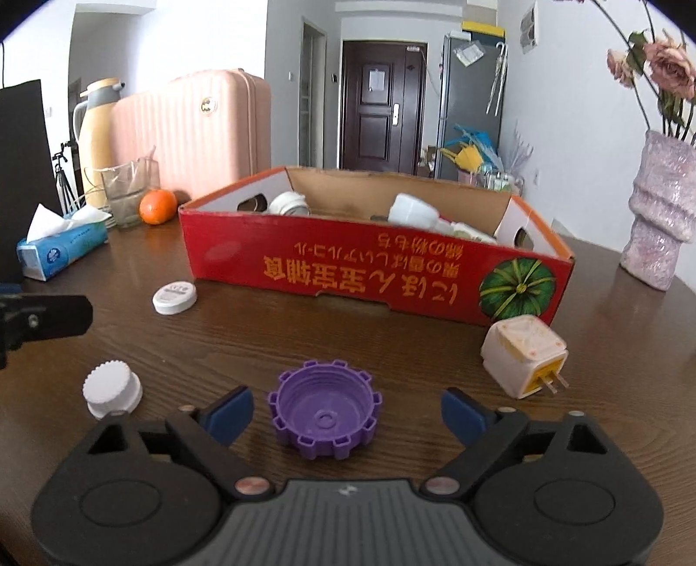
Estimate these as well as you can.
<question>What's the depth to the point at (618,315)? (in cm) Return JSON.</question>
<answer>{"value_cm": 26.6}</answer>
<question>What's the depth to the point at (81,379)? (in cm) Return JSON.</question>
<answer>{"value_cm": 17.1}</answer>
<question>What's the depth to the point at (452,100)? (in cm) Return JSON.</question>
<answer>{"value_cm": 227.0}</answer>
<question>What's the depth to the point at (477,304)? (in cm) Return JSON.</question>
<answer>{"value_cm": 22.8}</answer>
<question>What's the depth to the point at (403,342)? (in cm) Return JSON.</question>
<answer>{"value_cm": 22.2}</answer>
<question>What's the depth to the point at (386,112)? (in cm) Return JSON.</question>
<answer>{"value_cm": 387.0}</answer>
<question>Where along the depth axis is the point at (267,103), counting from the camera? (in cm) Return JSON.</question>
<answer>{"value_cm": 47.0}</answer>
